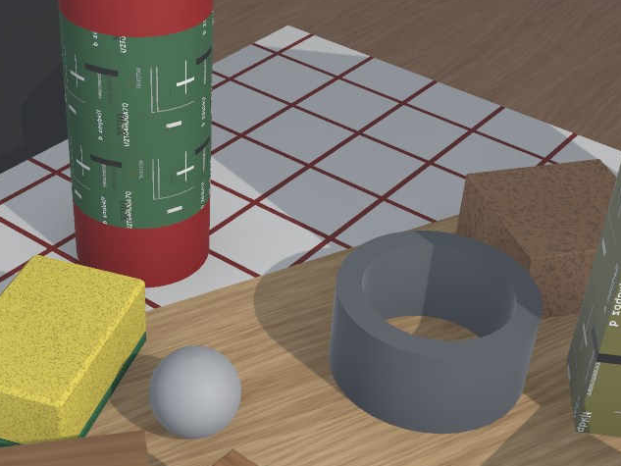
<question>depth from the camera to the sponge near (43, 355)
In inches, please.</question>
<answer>19.6 inches</answer>
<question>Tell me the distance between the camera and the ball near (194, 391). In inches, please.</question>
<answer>19.4 inches</answer>
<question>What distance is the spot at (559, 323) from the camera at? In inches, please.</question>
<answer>23.9 inches</answer>
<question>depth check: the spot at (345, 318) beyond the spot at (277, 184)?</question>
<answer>No</answer>
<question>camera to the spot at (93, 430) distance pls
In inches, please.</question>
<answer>20.4 inches</answer>
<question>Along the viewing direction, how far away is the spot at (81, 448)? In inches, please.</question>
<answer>17.6 inches</answer>
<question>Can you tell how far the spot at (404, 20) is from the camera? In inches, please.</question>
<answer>109.1 inches</answer>
